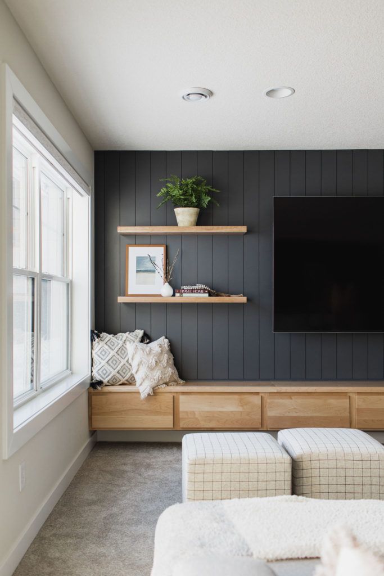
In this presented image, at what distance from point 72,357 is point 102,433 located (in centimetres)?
79

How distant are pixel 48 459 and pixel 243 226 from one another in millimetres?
2306

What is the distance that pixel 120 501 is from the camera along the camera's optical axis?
292 cm

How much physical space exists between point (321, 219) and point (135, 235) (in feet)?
5.31

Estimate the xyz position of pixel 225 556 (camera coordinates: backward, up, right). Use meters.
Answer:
(-1.16, -0.66, 0.08)

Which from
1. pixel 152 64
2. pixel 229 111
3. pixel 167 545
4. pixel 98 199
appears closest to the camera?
pixel 167 545

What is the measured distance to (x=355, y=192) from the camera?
420 cm

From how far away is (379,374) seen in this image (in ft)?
13.7

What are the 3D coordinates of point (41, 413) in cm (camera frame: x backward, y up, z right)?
(-254, -68, -81)

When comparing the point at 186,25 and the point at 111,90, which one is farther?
the point at 111,90

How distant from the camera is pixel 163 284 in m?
4.11

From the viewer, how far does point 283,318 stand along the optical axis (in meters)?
4.03

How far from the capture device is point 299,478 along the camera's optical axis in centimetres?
239

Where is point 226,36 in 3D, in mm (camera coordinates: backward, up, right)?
(-2303, 1228, 167)

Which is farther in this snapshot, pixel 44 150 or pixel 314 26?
pixel 44 150

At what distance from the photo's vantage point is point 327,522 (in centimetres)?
134

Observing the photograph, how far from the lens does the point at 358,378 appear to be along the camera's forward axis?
164 inches

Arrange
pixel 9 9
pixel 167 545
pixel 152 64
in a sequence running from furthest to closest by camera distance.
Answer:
pixel 152 64
pixel 9 9
pixel 167 545

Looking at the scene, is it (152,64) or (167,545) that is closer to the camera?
(167,545)

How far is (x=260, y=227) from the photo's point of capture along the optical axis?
4.19m

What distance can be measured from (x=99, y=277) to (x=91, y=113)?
1434 millimetres

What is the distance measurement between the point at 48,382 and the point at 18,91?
72.4 inches

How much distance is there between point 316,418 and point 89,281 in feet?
7.06
